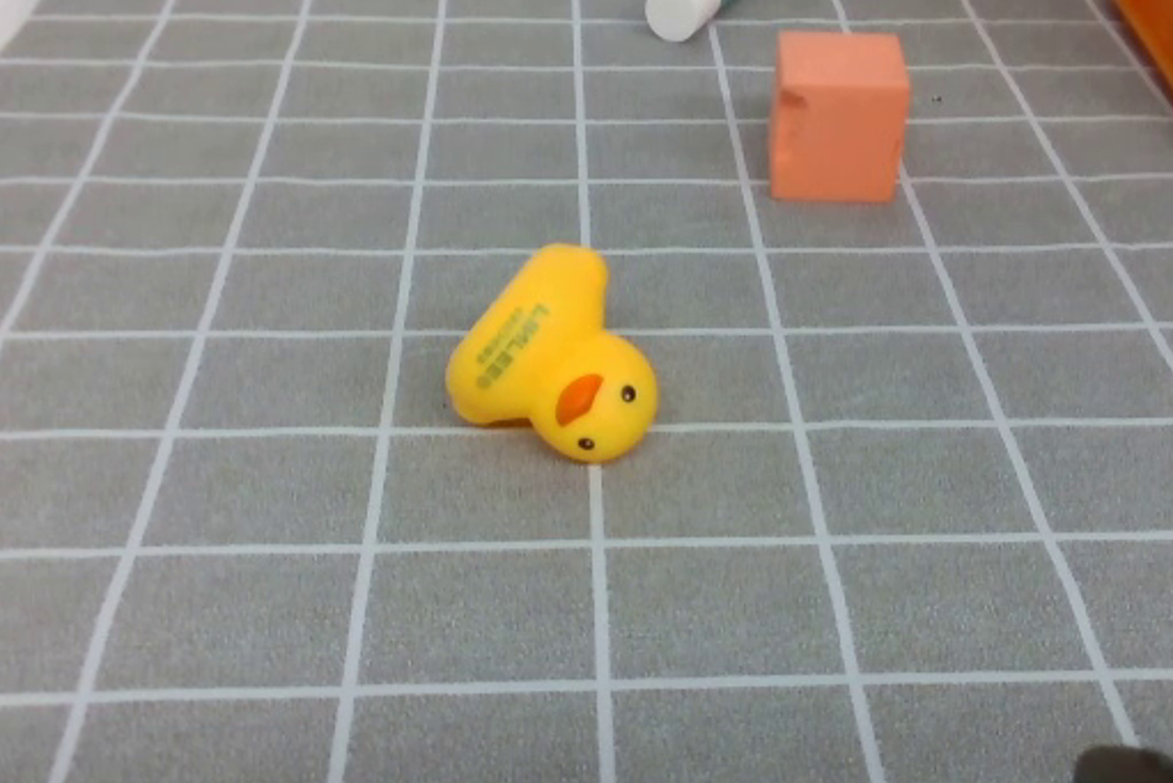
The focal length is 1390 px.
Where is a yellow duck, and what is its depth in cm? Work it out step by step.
Pixel: (538, 361)
Edges: (492, 303), (645, 431)
Apparent size = √((645 - 492)² + (431 - 303)²) = 199 px
Actual size ≈ 4.5 cm
Distance from the camera = focal length × actual size / apparent size = 1390 × 4.5 / 199 = 31.4 cm
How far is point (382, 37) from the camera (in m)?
0.492
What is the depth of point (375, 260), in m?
0.384
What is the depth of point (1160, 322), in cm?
36.8
